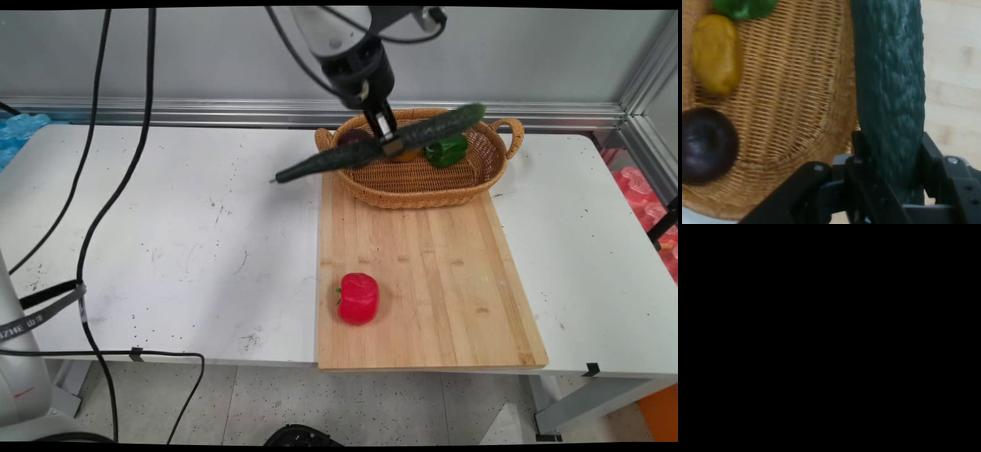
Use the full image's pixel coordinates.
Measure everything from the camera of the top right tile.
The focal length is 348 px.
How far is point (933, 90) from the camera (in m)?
0.413
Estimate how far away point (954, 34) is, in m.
0.421
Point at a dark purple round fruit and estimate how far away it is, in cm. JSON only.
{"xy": [699, 145], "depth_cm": 35.6}
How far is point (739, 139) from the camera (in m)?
0.395
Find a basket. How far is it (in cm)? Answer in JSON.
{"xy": [797, 81], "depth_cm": 42.4}
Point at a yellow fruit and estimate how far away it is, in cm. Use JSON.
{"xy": [717, 53], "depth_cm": 38.2}
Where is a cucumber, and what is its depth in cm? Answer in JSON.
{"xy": [887, 64], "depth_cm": 14.3}
